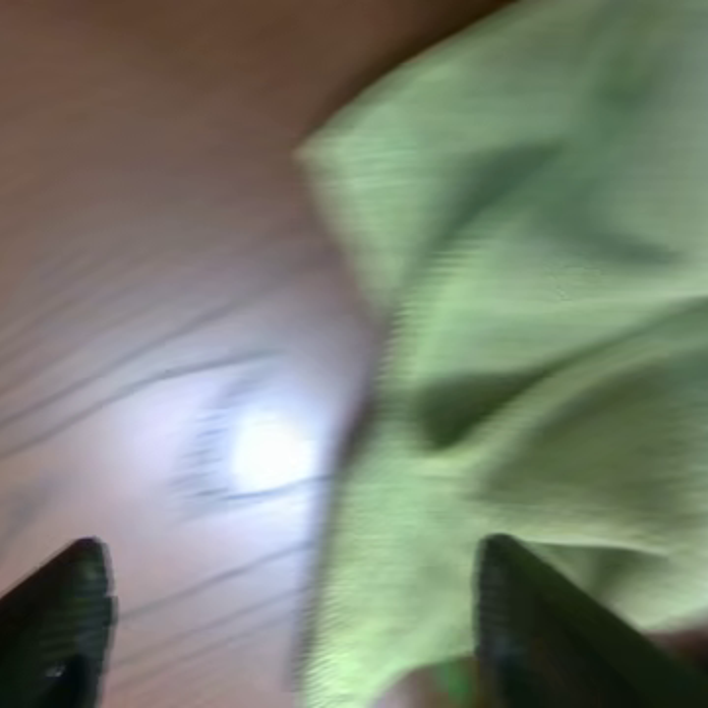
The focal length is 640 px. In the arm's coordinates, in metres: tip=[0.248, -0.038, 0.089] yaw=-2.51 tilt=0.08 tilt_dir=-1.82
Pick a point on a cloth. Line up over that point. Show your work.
Cloth: pixel (606, 335)
Spot straight below the gripper: (267, 338)
Gap right in the picture ≈ 0.104 m
Gap up in the picture ≈ 0.000 m
Picture right, in the arm's axes = (cos(yaw), sin(yaw)) = (cos(-2.51), sin(-2.51)) = (-0.807, -0.590)
Picture up, in the arm's axes = (-sin(yaw), cos(yaw)) = (0.590, -0.807)
Move = gap right × picture right + gap up × picture up = 0.104 × (-0.807, -0.590) + 0.000 × (0.590, -0.807) = (-0.084, -0.061) m
Goal = tip + move = (0.248, -0.038) + (-0.084, -0.061) = (0.164, -0.099) m
Length of the move = √((-0.084)² + (-0.061)²) = 0.104 m
Lined up to begin with (within 0.02 m)? 0.104 ≥ 0.02, so no
